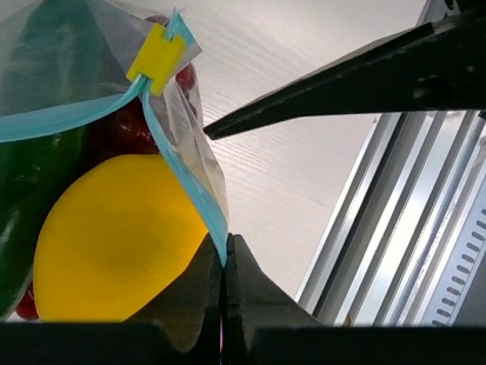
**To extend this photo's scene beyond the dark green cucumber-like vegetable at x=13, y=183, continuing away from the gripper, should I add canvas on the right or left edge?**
Left

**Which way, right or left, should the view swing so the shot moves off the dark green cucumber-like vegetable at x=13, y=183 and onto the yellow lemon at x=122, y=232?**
Right

